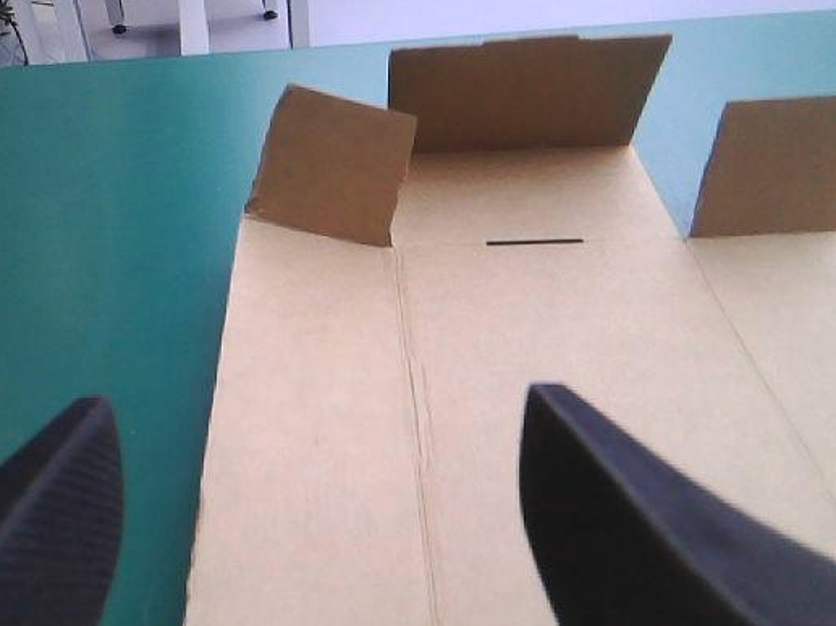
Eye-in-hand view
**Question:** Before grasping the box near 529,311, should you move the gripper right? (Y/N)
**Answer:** Y

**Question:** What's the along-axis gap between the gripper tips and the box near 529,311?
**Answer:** ~12.3 inches

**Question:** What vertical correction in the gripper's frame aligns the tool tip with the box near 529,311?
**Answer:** 5.1 inches down

